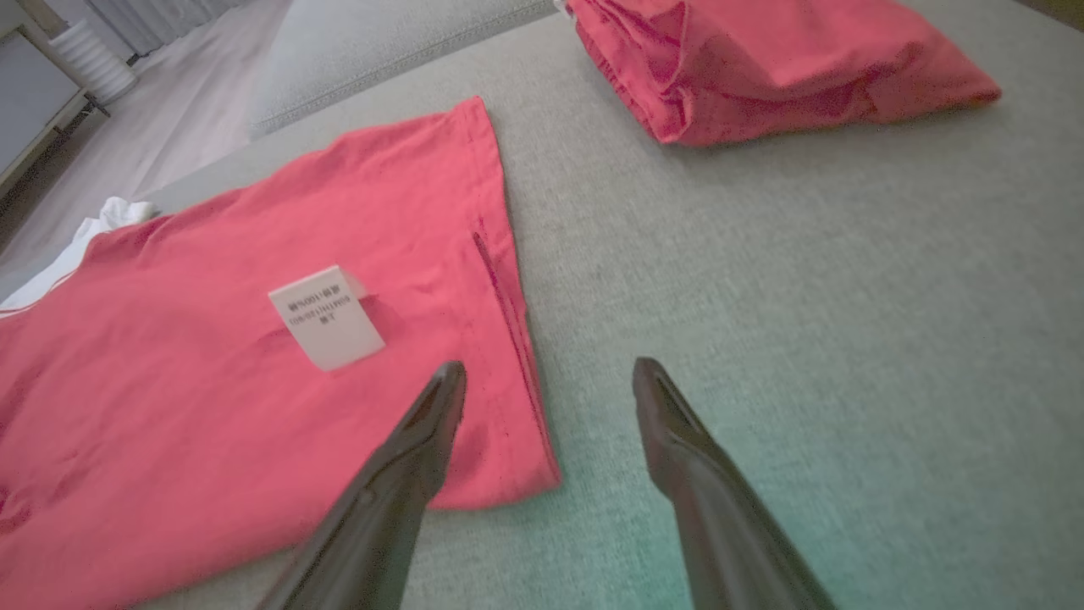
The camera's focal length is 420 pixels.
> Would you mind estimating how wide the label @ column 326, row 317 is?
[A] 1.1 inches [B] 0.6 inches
[A] 1.1 inches
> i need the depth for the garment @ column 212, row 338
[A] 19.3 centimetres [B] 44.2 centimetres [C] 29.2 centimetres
[A] 19.3 centimetres
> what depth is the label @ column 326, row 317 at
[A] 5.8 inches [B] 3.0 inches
[A] 5.8 inches
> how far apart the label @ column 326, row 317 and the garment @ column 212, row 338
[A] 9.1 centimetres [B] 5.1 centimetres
[A] 9.1 centimetres
